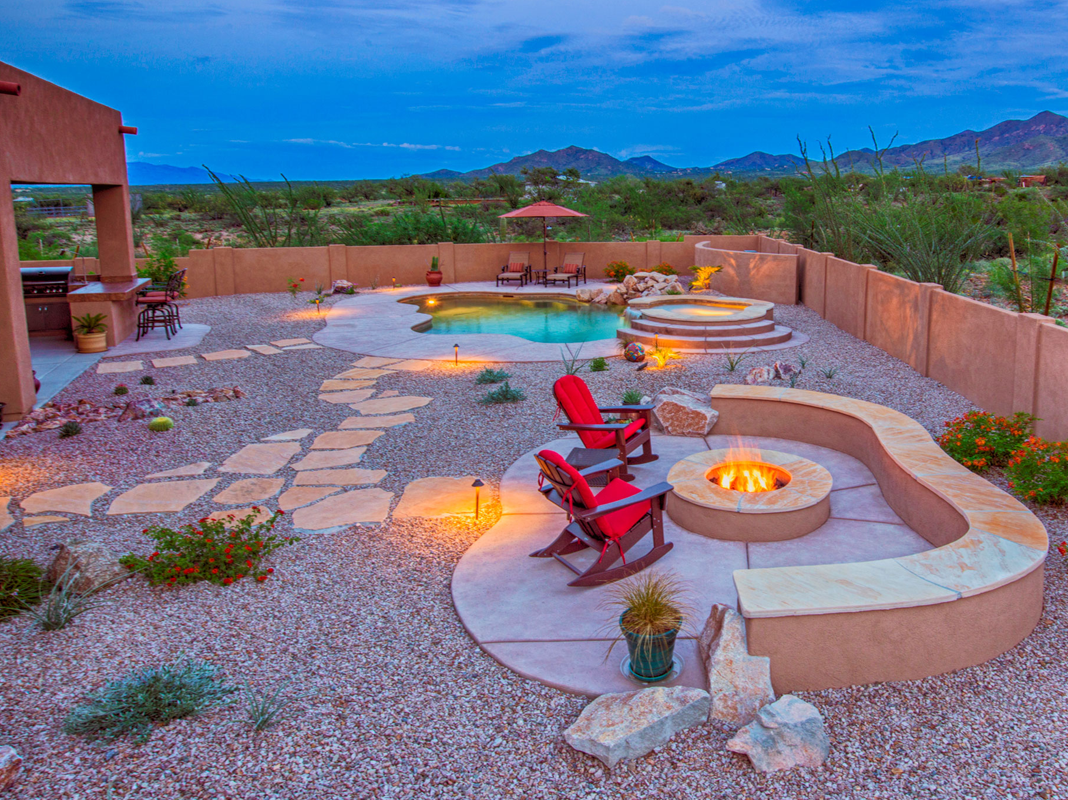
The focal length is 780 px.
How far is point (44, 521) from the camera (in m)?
5.375
